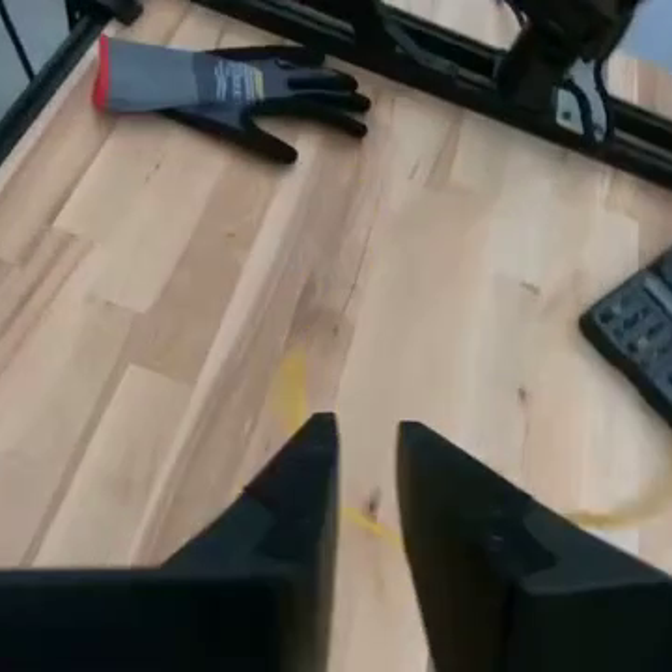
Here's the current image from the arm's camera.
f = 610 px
**Question:** what's the forward distance to the short yellow stretch at column 294, row 396 from the fingertips along the gripper's pointing direction
Roughly is fine. Reply in plain English.
**Answer:** The forward offset of the short yellow stretch at column 294, row 396 from the gripper's fingertips along the gripper's pointing direction is 258 mm.

**Question:** Should the end effector go left or right so it's aligned with the short yellow stretch at column 294, row 396? Reply in plain English.
**Answer:** Relative to my fingers, the short yellow stretch at column 294, row 396 is on my left.

